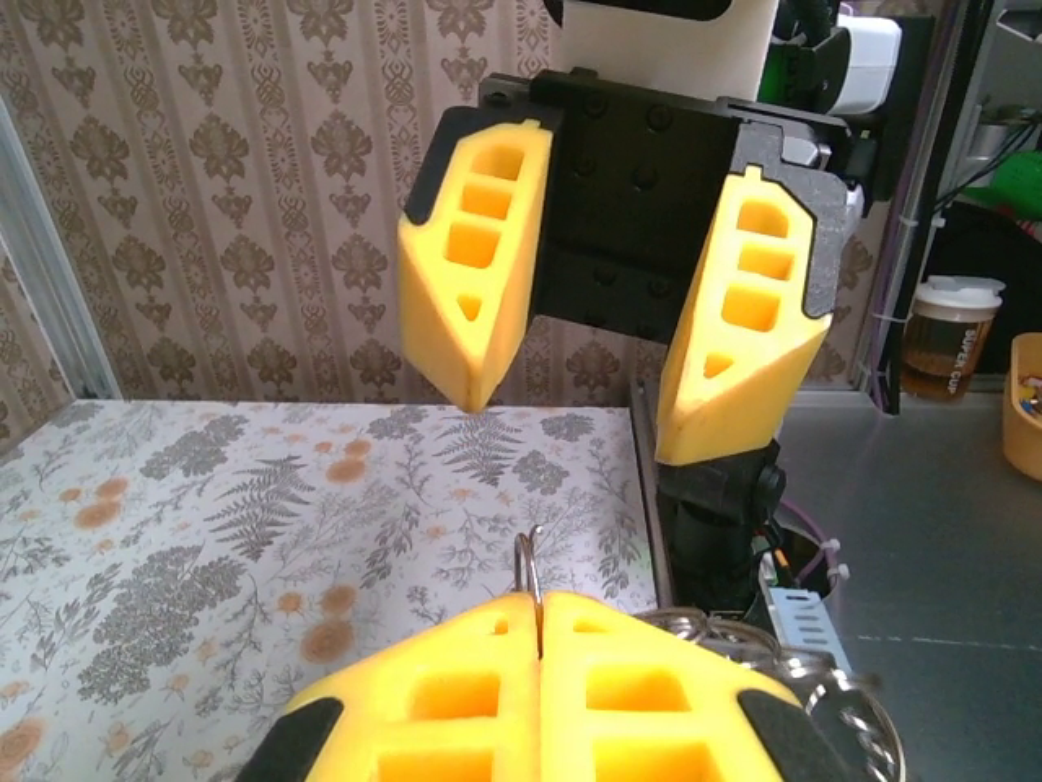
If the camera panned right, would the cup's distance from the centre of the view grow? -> No.
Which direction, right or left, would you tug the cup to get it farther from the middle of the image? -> Right.
